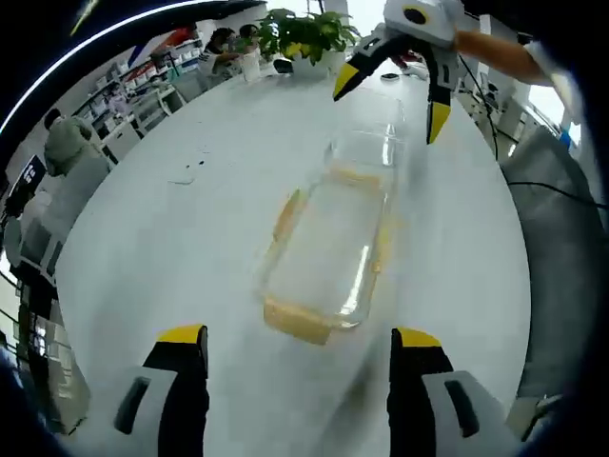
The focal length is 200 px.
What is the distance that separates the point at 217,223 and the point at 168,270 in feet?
0.300

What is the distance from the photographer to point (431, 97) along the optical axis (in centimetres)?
13.3

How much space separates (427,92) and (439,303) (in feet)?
2.320

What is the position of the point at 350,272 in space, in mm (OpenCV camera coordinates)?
(48, 35, 187)

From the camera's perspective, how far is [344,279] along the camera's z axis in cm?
18.4

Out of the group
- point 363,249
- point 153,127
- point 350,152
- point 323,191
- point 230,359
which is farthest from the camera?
point 153,127

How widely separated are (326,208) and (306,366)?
169 millimetres

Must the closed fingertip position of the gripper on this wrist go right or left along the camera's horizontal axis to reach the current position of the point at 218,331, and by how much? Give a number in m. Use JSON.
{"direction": "left", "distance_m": 0.079}

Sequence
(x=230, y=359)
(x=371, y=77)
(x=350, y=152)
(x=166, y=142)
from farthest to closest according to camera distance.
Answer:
(x=371, y=77)
(x=166, y=142)
(x=350, y=152)
(x=230, y=359)

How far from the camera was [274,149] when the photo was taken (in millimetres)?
317

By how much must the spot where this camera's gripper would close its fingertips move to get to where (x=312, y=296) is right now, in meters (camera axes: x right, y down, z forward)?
(0.014, 0.005, 0.056)

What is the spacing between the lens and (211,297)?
7.54 inches

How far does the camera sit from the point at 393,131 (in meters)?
0.312

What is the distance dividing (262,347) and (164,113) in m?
3.137

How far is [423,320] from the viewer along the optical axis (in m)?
0.150

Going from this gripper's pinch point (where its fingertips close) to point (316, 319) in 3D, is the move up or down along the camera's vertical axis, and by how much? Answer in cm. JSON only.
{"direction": "down", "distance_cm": 2.3}

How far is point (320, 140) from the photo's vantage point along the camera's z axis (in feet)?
1.030

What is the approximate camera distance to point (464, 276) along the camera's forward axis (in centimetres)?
16.1

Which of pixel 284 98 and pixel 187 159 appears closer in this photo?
pixel 187 159

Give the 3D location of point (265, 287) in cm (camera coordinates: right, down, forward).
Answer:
(-3.5, 5.0, 19.1)

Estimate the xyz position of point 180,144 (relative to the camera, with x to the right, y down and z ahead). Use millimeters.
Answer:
(-318, -243, 422)

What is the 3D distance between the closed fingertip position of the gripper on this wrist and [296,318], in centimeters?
5.2

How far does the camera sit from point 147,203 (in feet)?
1.006

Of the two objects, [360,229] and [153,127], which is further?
[153,127]

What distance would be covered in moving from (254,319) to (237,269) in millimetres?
57

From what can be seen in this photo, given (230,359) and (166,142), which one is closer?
(230,359)

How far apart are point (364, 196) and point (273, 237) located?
0.395ft
